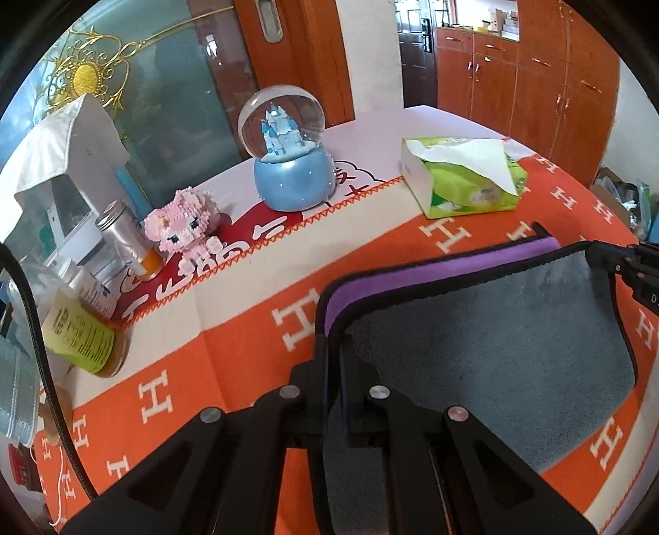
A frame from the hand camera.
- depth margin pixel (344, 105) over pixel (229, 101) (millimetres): 79
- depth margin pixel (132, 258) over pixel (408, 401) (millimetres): 178
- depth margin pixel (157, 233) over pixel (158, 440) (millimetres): 79
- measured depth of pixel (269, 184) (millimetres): 272
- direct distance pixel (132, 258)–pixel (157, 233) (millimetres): 63
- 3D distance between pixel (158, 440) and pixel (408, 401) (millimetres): 229
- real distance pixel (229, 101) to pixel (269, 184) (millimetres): 296
